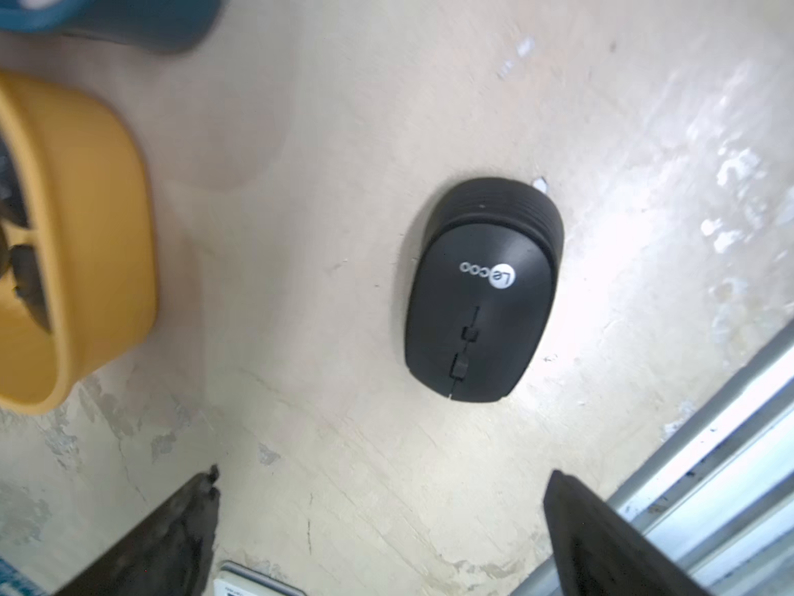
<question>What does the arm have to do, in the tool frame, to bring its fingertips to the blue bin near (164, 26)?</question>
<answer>left by 9.2 centimeters, up by 11.8 centimeters and forward by 10.9 centimeters</answer>
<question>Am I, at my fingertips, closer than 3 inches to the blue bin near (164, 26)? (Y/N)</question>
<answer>N</answer>
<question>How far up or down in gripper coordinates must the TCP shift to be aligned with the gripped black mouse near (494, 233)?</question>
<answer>up by 5.1 centimeters</answer>
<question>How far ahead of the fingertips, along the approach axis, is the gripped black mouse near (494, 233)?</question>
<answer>about 6.1 centimeters</answer>
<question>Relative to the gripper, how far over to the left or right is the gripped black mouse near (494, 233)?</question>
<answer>right by 3.8 centimeters</answer>
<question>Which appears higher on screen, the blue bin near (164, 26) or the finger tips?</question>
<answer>the blue bin near (164, 26)</answer>
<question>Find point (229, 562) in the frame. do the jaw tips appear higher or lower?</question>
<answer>higher</answer>
